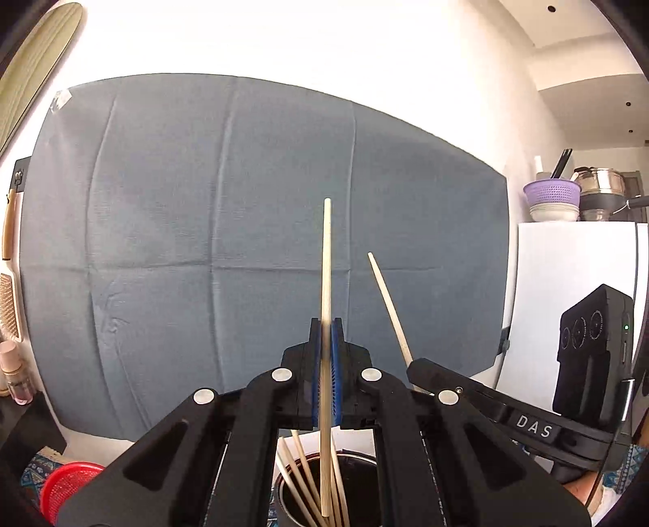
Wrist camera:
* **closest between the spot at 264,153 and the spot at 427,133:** spot at 264,153
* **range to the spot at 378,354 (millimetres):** 431
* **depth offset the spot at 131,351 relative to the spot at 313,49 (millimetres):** -80
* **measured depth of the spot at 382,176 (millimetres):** 415
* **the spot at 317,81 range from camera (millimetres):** 355
